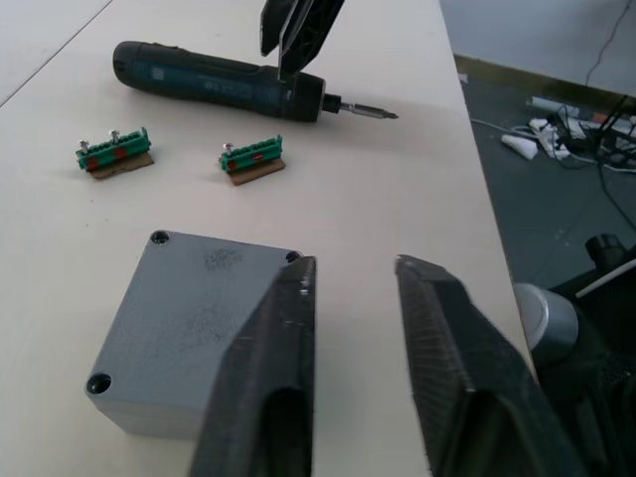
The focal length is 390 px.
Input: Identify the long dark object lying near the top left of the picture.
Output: It is a cordless electric screwdriver with a metal bit.
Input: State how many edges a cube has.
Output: Twelve edges
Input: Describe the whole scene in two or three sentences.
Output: A white table holds a grey box with dark screws in its corners, two small green connector-like parts on brown bases, and a dark cordless screwdriver. Dark gripper fingers reach in from the bottom, and another dark object, perhaps part of a second gripper, hangs in at the top. To the right of the table, cables and other items lie on a grey floor.
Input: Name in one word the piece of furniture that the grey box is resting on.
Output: Table
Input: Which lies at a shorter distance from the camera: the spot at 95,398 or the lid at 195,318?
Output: spot at 95,398
